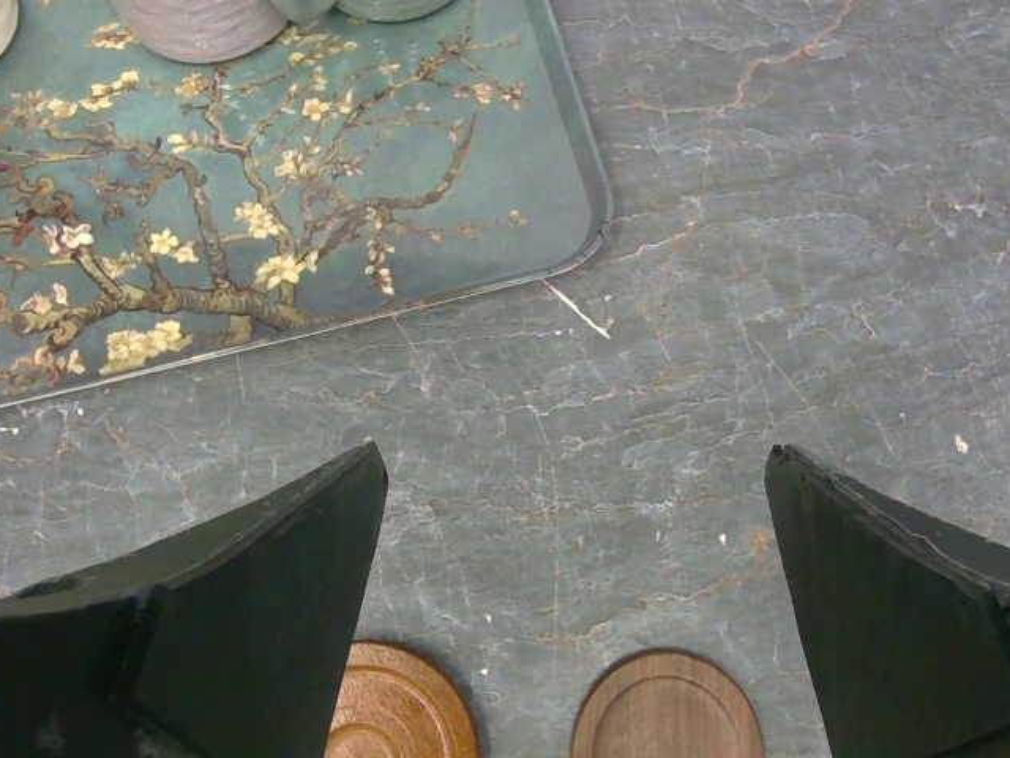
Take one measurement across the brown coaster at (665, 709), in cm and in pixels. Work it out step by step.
Actual span ≈ 7.8 cm
Edges: (584, 704), (750, 704)
Span in the image = 750 − 584 = 166 px
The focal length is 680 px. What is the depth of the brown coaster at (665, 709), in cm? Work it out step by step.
Depth = focal length × actual span / span in the image = 680 × 7.8 / 166 = 32.0 cm
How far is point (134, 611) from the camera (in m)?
0.066
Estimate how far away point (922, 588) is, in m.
0.082
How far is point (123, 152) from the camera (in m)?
0.381
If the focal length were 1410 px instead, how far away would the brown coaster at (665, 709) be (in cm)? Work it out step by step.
Depth = focal length × actual span / span in the image = 1410 × 7.8 / 166 = 66.3 cm
